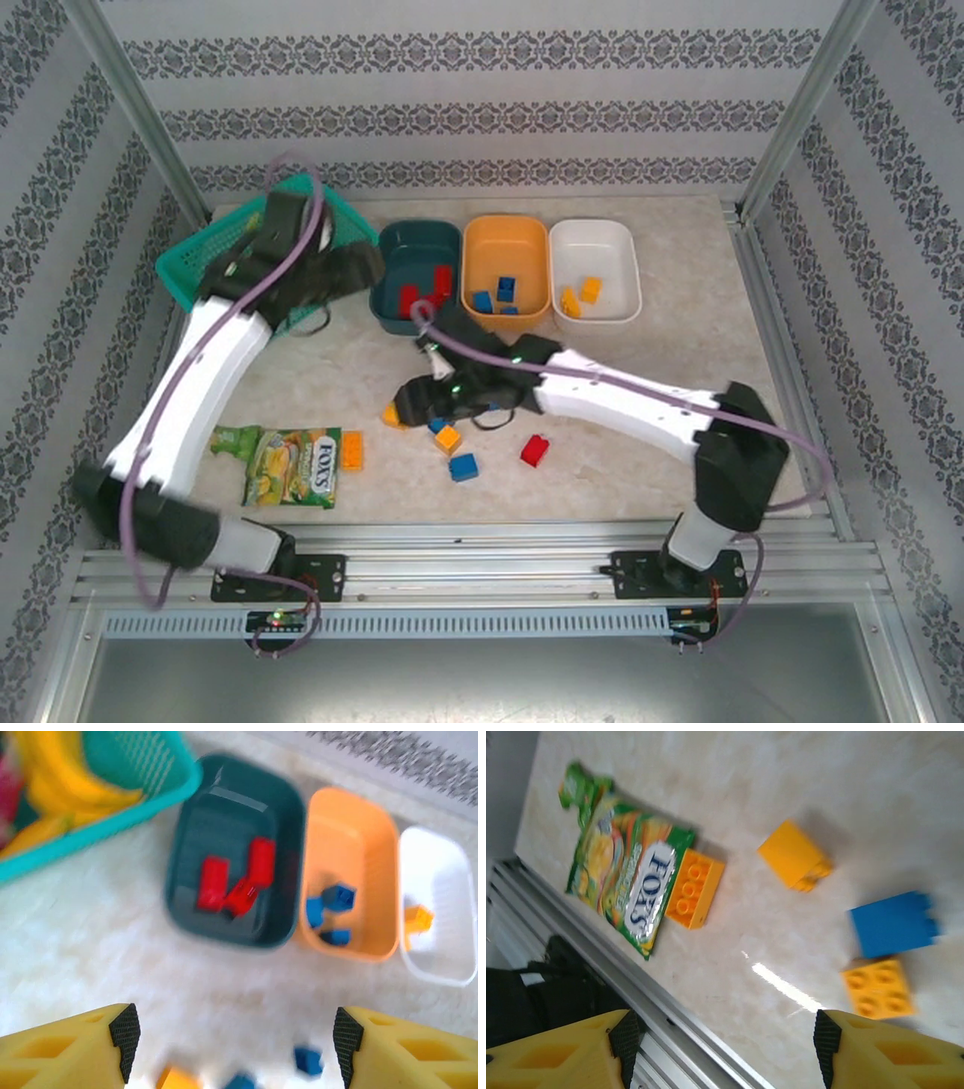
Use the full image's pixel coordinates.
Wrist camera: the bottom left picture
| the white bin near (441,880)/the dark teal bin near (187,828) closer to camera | dark teal bin |
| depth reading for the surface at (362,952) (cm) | 44 |
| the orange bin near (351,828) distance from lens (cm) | 50 |
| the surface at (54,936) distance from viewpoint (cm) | 32 |
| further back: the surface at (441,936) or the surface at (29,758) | surface at (441,936) |
